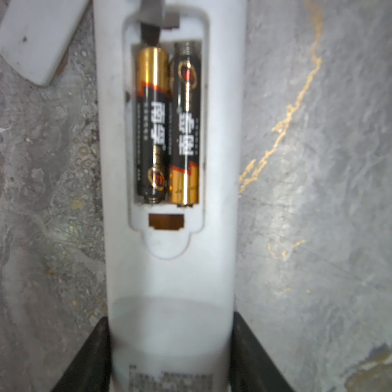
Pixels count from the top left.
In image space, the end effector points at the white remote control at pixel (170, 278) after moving up.
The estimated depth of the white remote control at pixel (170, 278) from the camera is 7.4 cm.
